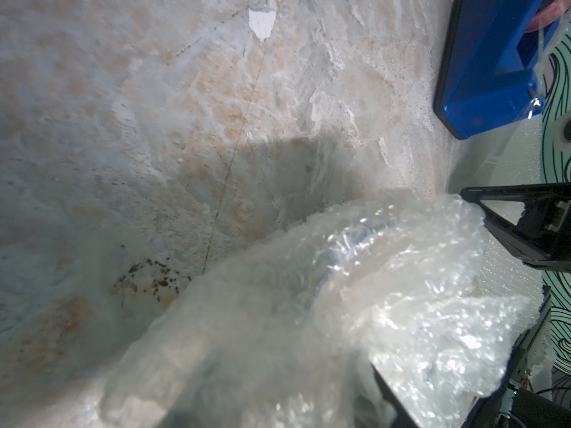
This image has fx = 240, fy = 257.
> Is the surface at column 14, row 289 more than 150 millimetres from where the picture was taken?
No
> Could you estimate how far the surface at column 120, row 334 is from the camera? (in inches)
That's 4.0 inches.
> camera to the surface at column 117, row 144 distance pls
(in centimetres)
It's 10.1 centimetres away.
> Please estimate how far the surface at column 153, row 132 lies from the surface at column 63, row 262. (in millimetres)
I'd say 61 millimetres.
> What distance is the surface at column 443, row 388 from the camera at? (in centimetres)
It's roughly 11.4 centimetres from the lens.
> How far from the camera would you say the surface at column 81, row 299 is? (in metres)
0.095 metres or so.
